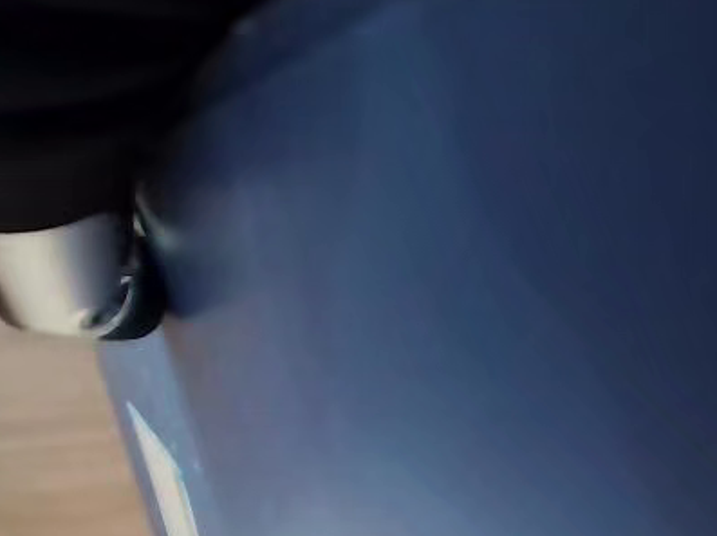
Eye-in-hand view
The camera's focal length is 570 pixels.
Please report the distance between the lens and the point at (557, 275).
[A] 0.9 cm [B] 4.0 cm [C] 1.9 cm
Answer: [B]
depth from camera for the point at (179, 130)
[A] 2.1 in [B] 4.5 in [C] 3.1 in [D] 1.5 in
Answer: [C]
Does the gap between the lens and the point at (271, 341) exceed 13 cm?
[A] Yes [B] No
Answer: [B]
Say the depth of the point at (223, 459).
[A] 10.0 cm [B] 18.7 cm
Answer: [A]
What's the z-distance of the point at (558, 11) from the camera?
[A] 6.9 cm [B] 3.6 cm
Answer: [B]
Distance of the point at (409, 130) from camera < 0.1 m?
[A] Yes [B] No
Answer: [A]
